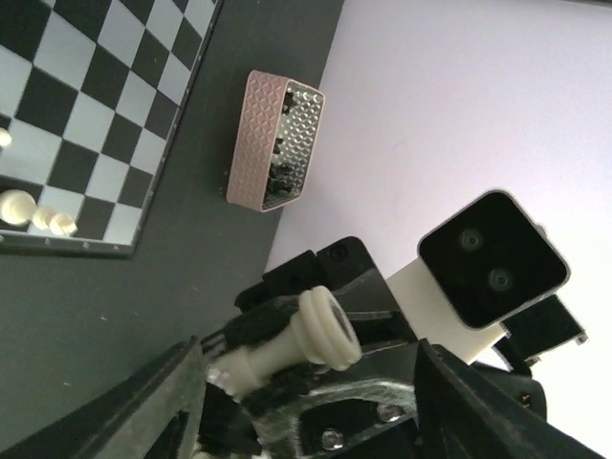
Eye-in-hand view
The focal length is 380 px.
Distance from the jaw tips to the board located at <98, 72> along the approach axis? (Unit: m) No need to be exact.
0.19 m
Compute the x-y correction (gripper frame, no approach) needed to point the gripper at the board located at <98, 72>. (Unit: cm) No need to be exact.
Left 14 cm, up 6 cm
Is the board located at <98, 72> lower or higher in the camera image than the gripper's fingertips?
Higher
